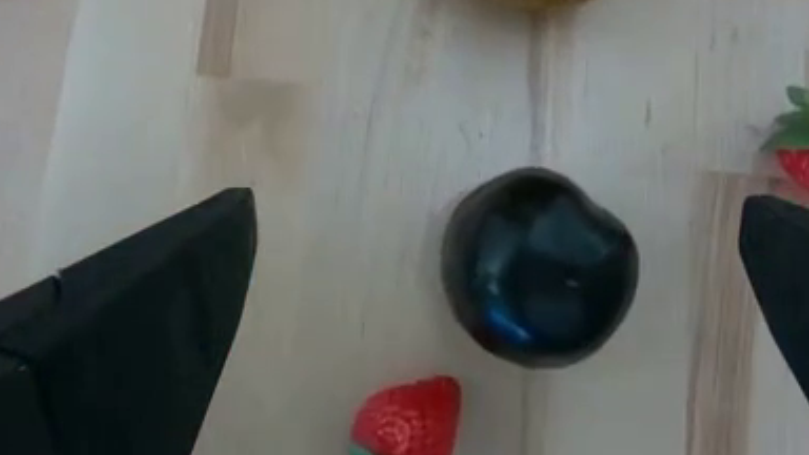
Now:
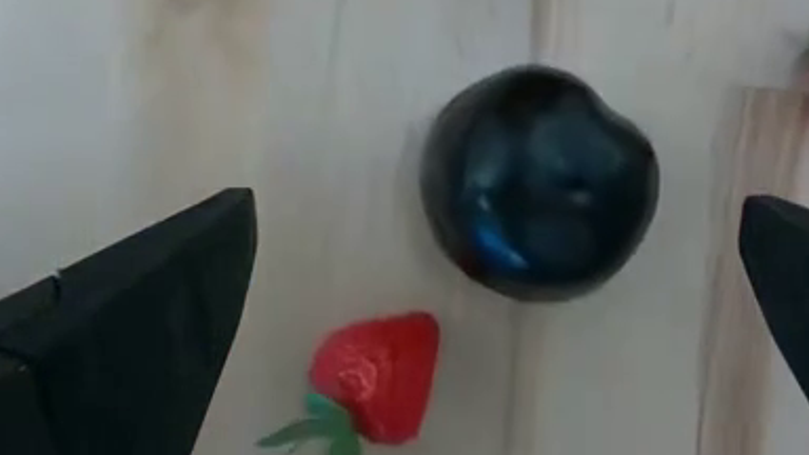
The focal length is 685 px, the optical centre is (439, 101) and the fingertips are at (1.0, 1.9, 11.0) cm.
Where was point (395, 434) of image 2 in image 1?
out of view
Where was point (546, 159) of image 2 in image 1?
[544, 251]
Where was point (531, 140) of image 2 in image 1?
[532, 235]
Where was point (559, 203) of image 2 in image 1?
[556, 287]
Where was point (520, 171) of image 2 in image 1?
[523, 261]
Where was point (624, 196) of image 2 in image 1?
[608, 281]
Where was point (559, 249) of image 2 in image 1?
[557, 324]
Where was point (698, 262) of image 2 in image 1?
[679, 325]
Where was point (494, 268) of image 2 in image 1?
[503, 342]
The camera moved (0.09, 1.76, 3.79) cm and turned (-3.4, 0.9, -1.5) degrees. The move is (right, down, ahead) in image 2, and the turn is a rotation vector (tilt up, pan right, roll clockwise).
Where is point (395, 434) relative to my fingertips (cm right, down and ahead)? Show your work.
In image 1: out of view, so can't triangulate
Depth by eye ≈ 16.0 cm
Right of the camera = (x - centre x) · depth / focal length = (395 - 439) · 16.0 / 685 = -1.0 cm
Down from the camera = (y - centre y) · depth / focal length = (434 - 101) · 16.0 / 685 = 7.8 cm
From the fingertips = (right, down, depth) - fingertips = (-1.0, 7.8, 16.0) - (1.0, 1.9, 11.0) = (-2.0, 5.9, 5.0) cm
Would closing now pinch that exact spot? no
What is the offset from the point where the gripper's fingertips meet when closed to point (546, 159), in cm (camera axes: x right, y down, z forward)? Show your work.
In image 1: (544, 251)
Lens distortion: small
With the camera's turn undone = (544, 251) rotated by (3.4, -0.9, 1.5) degrees = (529, 211)
Parallax in y = 211 - 159 = 52 px
Pixels from centre = 211 - 101 = 110 px
Depth = (focal length · move down - pixels from centre · move ahead) / parallax = (685 · 1.76 - 110 · 3.79) / 52 = (1205.6 - 416.9) / 52 = 788.7 / 52 = 15.2 cm
Right of the camera = (x - centre x) · depth / focal length = (546 - 439) · 15.2 / 685 = 2.4 cm
Down from the camera = (y - centre y) · depth / focal length = (159 - 101) · 15.2 / 685 = 1.3 cm
From the fingertips = (right, down, depth) - fingertips = (2.4, 1.3, 15.2) - (1.0, 1.9, 11.0) = (1.4, -0.6, 4.2) cm
Would closing now pinch that exact spot? no
